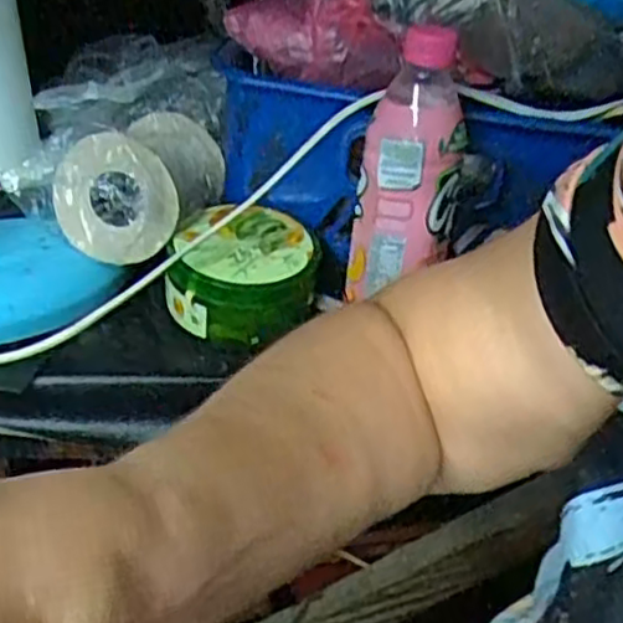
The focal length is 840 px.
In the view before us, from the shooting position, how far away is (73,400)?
528 mm

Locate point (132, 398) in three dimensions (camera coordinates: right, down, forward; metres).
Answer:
(-0.115, 0.056, 0.535)

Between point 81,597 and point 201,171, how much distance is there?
1.619 feet

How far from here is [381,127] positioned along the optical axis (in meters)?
0.507

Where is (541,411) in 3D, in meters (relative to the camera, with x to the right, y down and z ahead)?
(0.080, 0.035, 0.299)

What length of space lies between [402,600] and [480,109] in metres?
0.302

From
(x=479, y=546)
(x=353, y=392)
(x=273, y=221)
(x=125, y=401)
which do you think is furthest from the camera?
(x=273, y=221)

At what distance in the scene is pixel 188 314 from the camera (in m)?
0.560

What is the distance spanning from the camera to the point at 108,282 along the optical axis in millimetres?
577

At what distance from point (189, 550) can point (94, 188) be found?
1.293ft

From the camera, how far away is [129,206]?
547 mm

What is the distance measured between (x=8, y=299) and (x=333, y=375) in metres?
0.300

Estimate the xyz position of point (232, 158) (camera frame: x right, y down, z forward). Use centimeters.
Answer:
(-5.7, -11.1, 60.8)

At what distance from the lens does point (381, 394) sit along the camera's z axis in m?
0.309

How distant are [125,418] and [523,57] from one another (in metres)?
0.350

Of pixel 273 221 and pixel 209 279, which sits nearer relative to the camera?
pixel 209 279

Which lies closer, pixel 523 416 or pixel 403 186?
pixel 523 416

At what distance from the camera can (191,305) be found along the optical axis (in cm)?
55.4

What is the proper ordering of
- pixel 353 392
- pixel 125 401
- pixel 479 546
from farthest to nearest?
pixel 125 401
pixel 479 546
pixel 353 392

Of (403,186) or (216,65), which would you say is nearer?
(403,186)

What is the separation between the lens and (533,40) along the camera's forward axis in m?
0.552

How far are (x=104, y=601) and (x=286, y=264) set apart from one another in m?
0.405

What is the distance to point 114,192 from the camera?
55.2cm
